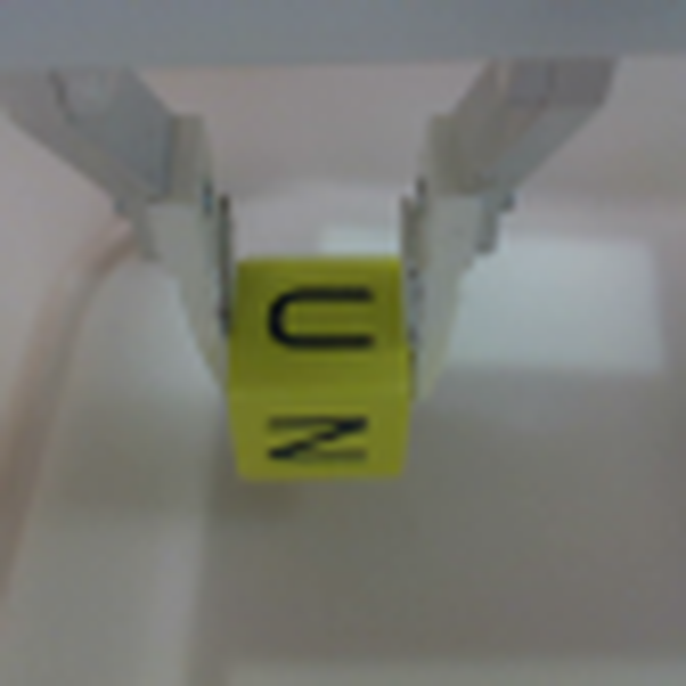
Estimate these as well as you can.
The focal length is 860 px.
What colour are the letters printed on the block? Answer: The letters are black.
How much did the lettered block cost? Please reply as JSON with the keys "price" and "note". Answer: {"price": null, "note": "The price can't be told from the photo."}
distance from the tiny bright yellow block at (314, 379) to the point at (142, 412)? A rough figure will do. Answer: 6 cm
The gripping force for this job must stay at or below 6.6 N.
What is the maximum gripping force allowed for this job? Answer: 6.6 N
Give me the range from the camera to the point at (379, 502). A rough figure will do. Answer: 20 cm
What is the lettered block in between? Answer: The two gripper fingers
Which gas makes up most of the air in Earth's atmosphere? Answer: Nitrogen
